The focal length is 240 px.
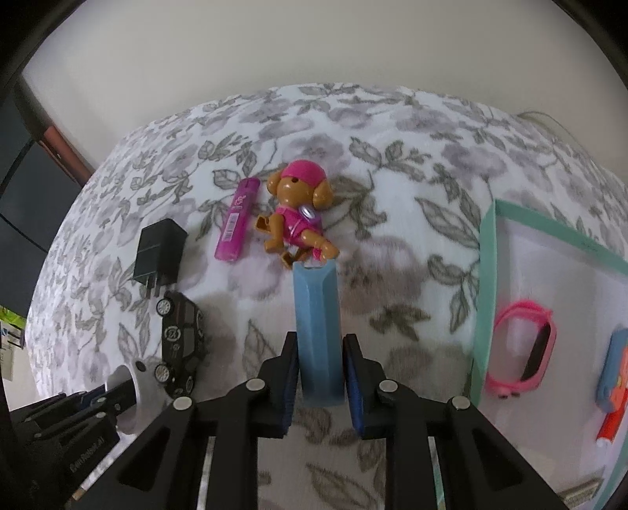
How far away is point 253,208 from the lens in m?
0.195

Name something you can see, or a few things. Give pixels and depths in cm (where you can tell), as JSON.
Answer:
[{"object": "pink watch", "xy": [524, 350]}, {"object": "blue bar-shaped block", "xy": [317, 327], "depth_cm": 10.0}, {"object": "mint-rimmed box", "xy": [485, 298], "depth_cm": 11.5}]

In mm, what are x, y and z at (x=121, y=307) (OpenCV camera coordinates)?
(-202, 32, 186)

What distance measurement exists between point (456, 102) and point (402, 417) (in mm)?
356

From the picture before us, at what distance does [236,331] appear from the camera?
0.506ft

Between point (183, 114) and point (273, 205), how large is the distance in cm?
41.6

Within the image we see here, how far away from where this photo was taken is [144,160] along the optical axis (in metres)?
0.316

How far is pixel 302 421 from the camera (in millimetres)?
124

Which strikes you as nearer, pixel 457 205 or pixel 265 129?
pixel 457 205

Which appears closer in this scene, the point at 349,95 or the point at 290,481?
the point at 290,481

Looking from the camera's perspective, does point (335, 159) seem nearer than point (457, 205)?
No

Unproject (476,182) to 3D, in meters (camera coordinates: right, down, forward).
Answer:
(0.137, -0.082, 0.166)

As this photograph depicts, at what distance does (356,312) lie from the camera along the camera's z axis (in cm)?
14.5

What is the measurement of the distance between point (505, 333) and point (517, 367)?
0.081ft

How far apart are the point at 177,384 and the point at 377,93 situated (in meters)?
0.376

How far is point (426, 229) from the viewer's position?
0.158m

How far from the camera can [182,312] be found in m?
0.138

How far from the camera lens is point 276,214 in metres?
0.155
